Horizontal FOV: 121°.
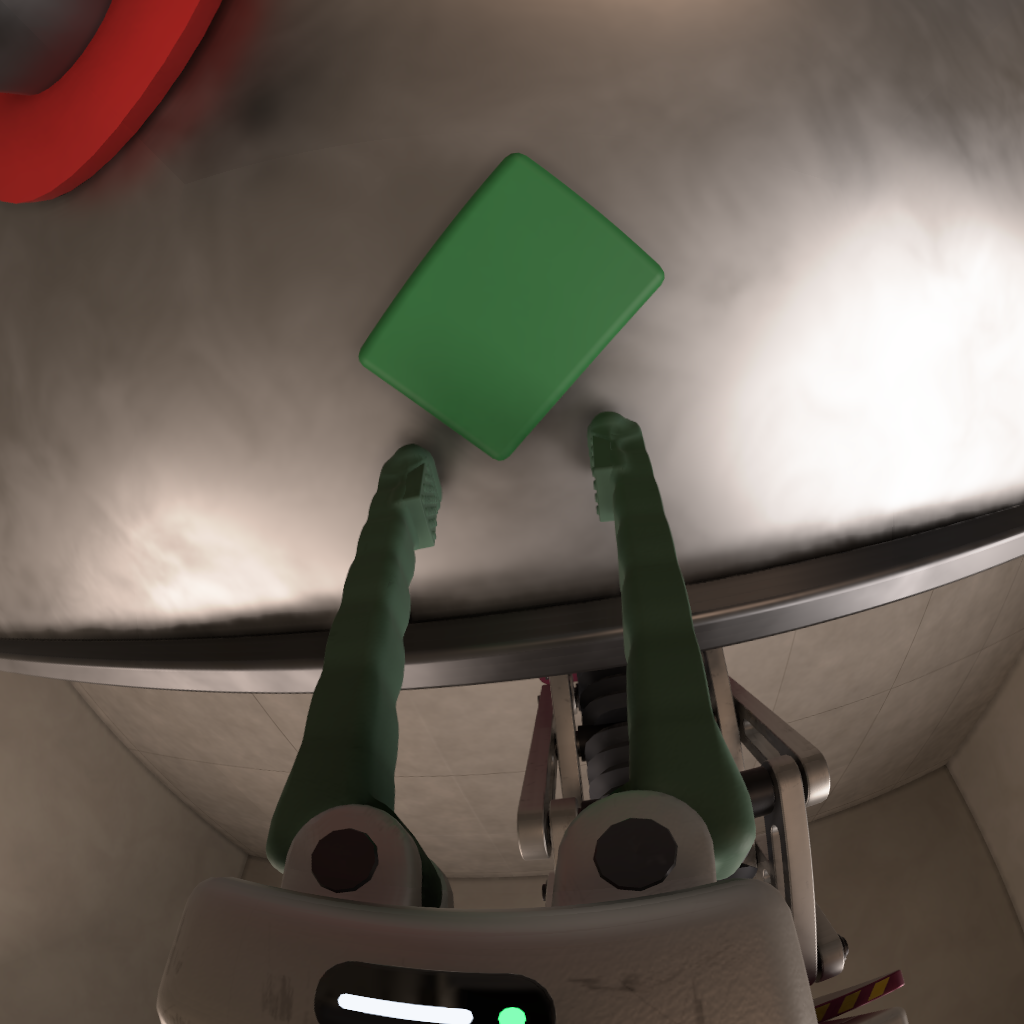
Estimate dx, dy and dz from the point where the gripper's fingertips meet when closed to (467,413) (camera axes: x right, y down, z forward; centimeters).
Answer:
(-1.3, -1.0, -3.7)

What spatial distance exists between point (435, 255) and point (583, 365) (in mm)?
50

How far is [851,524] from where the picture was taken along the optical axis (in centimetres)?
18.8

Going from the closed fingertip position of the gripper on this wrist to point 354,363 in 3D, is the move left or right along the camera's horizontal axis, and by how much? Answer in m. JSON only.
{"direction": "left", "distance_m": 0.056}

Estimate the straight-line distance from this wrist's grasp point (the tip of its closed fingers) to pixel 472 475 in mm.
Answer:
17

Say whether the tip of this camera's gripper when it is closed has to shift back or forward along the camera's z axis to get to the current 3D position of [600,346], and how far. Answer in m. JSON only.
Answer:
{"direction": "back", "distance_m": 0.047}

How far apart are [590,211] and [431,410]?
0.071 m

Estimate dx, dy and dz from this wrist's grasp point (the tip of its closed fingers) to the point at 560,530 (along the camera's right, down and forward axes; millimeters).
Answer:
(19, 25, 19)

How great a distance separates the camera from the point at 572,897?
0.131ft

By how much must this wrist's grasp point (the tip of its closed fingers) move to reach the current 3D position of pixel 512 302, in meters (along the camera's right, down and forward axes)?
(0.000, -0.037, -0.053)

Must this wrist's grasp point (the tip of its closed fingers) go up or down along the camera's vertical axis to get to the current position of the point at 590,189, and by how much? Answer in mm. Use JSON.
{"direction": "up", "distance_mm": 85}

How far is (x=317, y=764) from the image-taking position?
63mm

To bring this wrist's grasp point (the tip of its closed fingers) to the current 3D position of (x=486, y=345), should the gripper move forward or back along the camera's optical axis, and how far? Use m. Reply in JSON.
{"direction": "back", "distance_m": 0.047}

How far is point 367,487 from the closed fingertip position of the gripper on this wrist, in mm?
58

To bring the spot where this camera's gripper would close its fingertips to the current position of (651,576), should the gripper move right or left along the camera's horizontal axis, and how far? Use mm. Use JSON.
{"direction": "right", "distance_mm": 27}

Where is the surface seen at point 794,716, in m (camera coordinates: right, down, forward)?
(1.059, 0.767, 1.492)

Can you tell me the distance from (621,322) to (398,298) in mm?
61

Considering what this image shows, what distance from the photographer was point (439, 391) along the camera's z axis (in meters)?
0.132

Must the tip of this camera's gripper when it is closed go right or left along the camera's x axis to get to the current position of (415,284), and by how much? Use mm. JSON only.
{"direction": "left", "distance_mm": 26}

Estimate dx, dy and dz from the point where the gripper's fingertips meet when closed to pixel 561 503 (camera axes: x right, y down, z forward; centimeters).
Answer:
(1.9, 1.5, 1.3)
